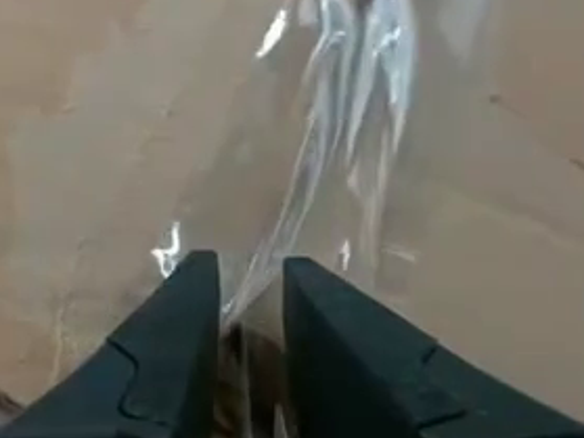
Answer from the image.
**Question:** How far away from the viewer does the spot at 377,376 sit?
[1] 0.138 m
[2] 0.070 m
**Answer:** 2

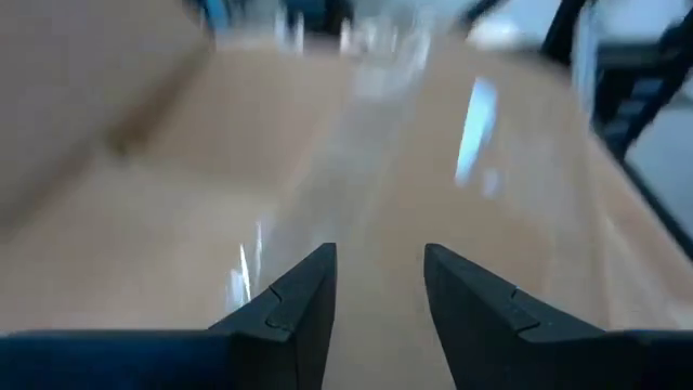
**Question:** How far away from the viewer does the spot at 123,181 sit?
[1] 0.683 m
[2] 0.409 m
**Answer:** 2

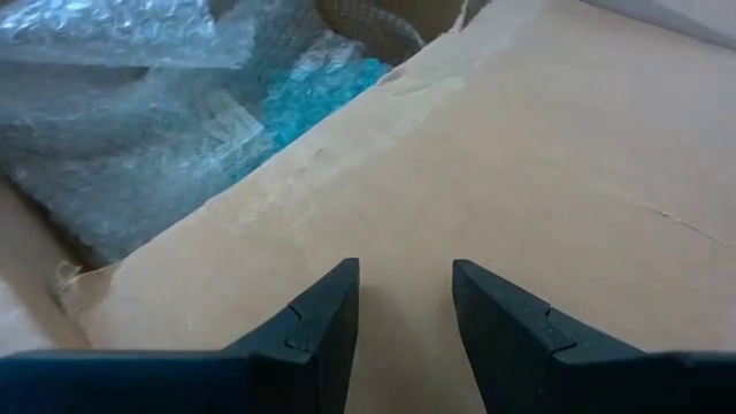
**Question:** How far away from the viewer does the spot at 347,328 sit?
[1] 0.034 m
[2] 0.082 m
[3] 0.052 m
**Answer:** 2

